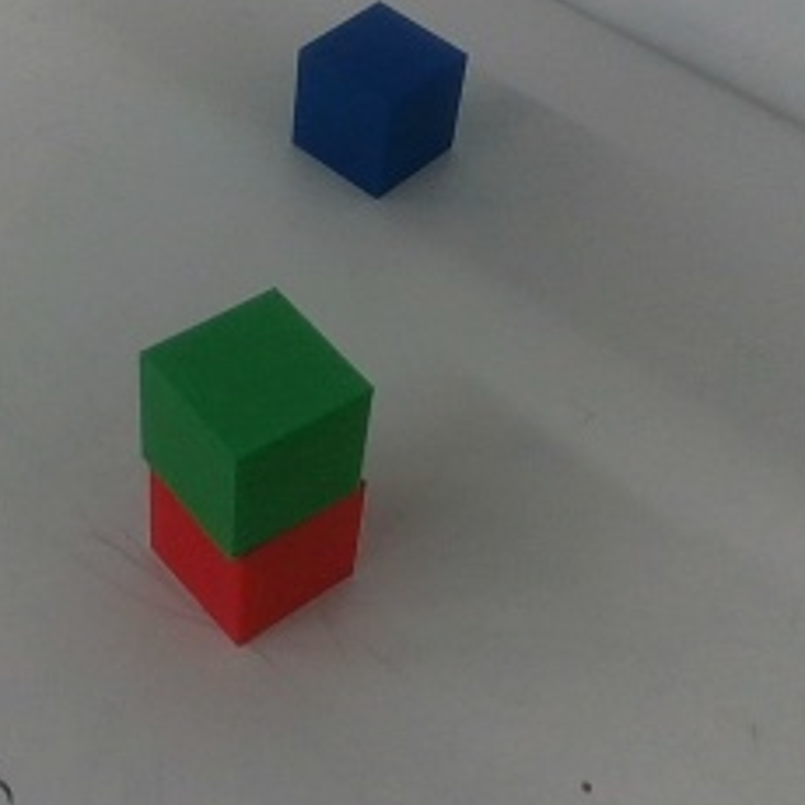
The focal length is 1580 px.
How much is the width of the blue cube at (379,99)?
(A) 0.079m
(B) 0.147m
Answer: (A)
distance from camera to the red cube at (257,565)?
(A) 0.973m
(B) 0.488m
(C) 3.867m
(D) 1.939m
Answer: (B)
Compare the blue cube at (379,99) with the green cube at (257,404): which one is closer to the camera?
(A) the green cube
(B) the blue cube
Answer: (A)
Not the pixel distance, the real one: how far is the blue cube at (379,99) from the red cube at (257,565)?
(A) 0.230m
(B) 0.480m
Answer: (A)
